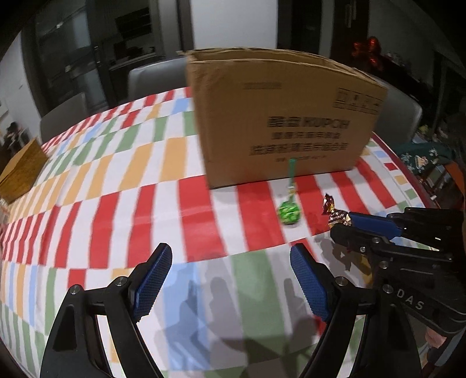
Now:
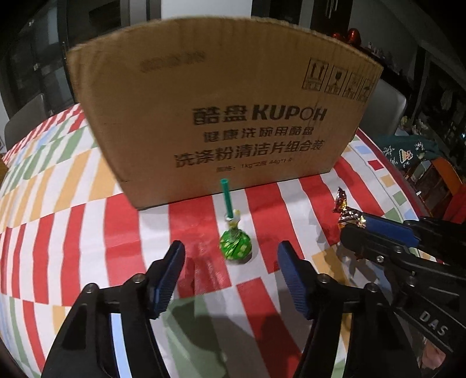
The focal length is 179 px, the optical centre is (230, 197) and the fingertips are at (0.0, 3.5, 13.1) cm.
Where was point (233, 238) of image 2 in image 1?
[290, 204]
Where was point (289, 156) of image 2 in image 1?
[323, 153]
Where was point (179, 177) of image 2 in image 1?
[251, 163]
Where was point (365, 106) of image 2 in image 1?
[376, 117]
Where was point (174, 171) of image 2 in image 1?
[248, 157]
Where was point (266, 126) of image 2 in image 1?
[311, 131]
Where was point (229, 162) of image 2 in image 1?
[285, 154]
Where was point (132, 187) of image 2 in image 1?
[215, 168]
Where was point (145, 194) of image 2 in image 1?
[223, 174]
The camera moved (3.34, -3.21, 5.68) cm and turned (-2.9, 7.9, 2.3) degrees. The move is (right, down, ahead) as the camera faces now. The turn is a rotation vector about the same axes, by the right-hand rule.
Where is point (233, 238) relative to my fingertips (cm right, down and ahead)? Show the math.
Same point in image 1: (290, 204)
Lens distortion: small
Corrected for the turn = (290, 204) rotated by (2.9, -7.9, -2.3) degrees = (264, 193)
Shift in y = 193 − 238 = -45 px
Pixels from centre = 193 − 197 = -4 px
Depth = (focal length × move down − pixels from centre × move ahead) ÷ shift = (179 × (-3.21) − (-4) × 5.68) ÷ (-45) = (-574.59 − (-22.72)) ÷ (-45) = -551.87 ÷ (-45) = 12.3 cm
Right of the camera = (x − centre x) × depth ÷ focal length = (233 − 230) × 12.3 ÷ 179 = 0.2 cm
Down from the camera = (y − centre y) × depth ÷ focal length = (238 − 197) × 12.3 ÷ 179 = 2.8 cm
From the fingertips = (right, down, depth) − fingertips = (0.2, 2.8, 12.3) − (0.0, 3.5, 13.1) = (0.2, -0.7, -0.8) cm
Between the fingers? yes
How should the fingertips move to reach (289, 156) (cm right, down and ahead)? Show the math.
Same point in image 1: (323, 153)
Lens distortion: too large to triangulate
Estimated depth ≈ 15.3 cm
Right of the camera ≈ 5.3 cm
Down from the camera ≈ -3.8 cm
From the fingertips = (right, down, depth) − fingertips = (5.3, -3.8, 15.3) − (0.0, 3.5, 13.1) = (5.3, -7.3, 2.2) cm
Between the fingers? no
